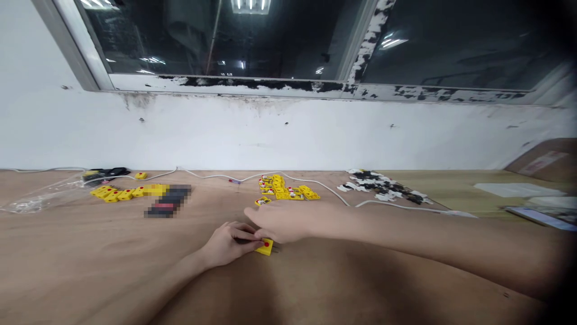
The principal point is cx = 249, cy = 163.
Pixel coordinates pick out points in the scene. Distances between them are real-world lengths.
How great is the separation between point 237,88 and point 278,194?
1.780ft

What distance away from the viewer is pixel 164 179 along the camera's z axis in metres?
0.632

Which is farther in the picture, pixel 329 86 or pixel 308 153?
pixel 308 153

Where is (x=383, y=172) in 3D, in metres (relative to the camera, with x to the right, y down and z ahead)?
(0.738, 0.066, 0.786)

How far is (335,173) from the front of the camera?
72.2 centimetres

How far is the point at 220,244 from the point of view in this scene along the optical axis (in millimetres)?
290

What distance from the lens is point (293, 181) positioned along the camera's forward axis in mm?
618

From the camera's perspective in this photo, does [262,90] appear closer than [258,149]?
Yes

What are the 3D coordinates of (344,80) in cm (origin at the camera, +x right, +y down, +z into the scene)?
(35.8, -41.2, 53.9)

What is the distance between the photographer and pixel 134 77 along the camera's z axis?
50.1cm

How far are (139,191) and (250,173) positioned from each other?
46.0cm

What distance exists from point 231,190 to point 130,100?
22.05 inches

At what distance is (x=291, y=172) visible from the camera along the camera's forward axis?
2.278 feet

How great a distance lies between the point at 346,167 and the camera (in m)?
0.760

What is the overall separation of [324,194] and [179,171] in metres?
0.649

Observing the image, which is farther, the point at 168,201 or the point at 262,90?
the point at 262,90

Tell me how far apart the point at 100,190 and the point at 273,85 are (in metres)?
0.817

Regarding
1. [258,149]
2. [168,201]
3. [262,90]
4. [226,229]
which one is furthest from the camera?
[258,149]

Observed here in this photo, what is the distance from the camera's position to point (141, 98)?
0.508 metres

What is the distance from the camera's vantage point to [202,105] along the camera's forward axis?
528mm

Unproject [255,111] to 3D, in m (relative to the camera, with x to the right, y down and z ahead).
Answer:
(0.027, -0.264, 0.552)

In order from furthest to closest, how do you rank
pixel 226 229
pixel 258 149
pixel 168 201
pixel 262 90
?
pixel 258 149 > pixel 262 90 > pixel 168 201 > pixel 226 229

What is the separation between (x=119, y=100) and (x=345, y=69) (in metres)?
0.841
